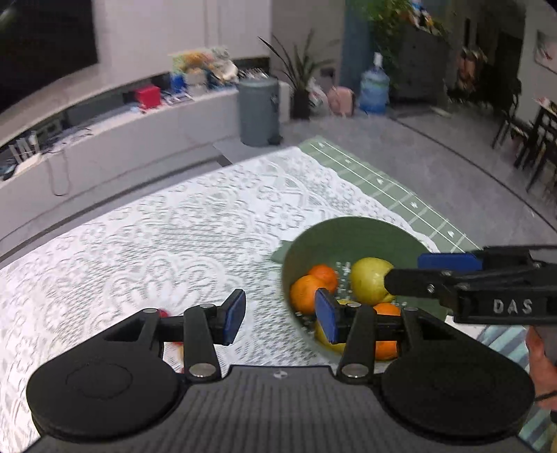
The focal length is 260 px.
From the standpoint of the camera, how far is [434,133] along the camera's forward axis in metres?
1.942

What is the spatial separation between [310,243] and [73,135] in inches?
64.84

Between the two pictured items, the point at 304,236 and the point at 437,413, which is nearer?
the point at 437,413

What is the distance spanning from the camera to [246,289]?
349mm

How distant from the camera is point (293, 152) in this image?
0.627 m

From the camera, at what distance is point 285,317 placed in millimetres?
320

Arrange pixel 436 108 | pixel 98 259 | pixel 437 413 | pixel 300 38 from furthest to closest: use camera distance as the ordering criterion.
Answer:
1. pixel 436 108
2. pixel 300 38
3. pixel 98 259
4. pixel 437 413

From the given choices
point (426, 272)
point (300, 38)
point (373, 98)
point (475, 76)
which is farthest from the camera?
point (475, 76)

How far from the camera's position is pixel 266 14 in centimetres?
138.5

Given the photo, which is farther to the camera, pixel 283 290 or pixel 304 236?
pixel 304 236

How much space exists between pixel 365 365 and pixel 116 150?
1.584 metres

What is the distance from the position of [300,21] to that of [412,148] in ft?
4.321

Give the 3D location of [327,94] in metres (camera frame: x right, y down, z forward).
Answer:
(0.410, -1.177, 1.962)

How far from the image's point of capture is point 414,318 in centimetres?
8.5

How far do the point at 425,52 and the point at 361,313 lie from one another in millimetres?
3249

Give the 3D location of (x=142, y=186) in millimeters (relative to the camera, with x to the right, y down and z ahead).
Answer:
(-751, -251, 1268)

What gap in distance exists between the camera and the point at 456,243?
0.415m

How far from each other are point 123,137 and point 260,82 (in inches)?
33.25

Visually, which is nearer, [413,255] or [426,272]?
[426,272]

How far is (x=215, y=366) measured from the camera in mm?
63

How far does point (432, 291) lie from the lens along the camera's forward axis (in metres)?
0.132

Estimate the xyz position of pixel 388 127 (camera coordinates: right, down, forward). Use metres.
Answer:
(0.909, -0.881, 1.912)

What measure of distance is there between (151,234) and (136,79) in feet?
4.690
